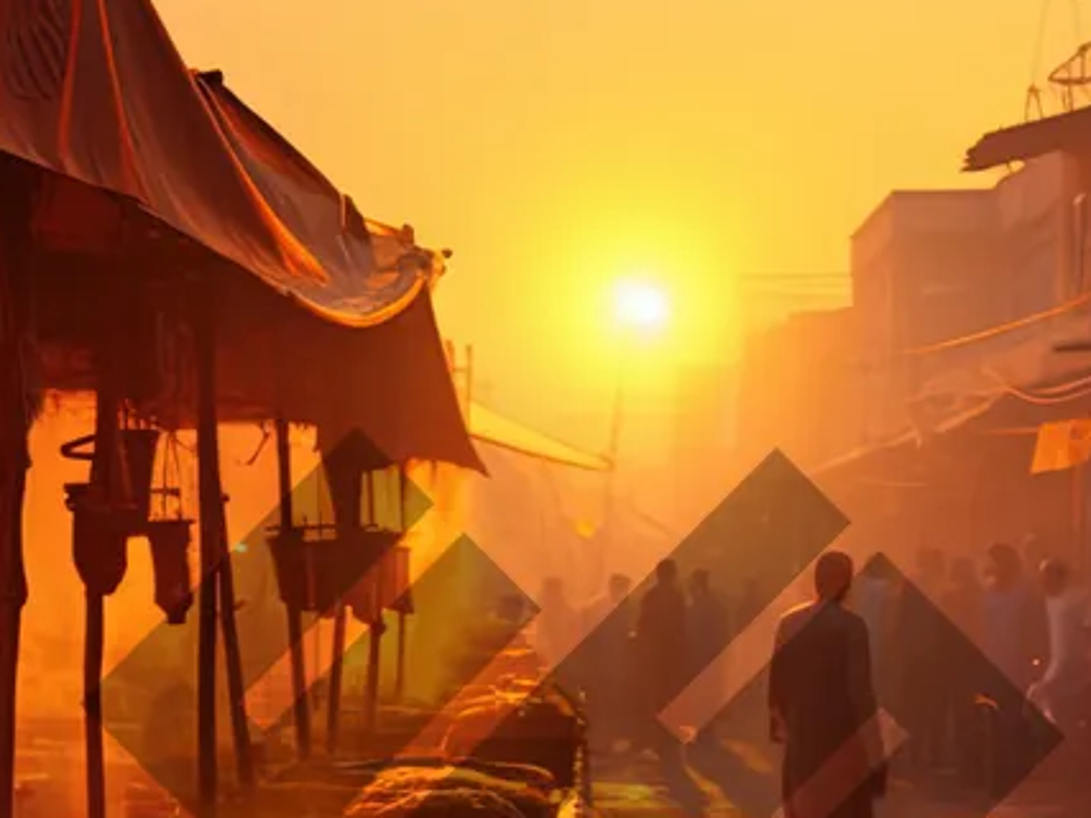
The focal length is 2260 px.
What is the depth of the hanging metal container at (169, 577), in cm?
693.0
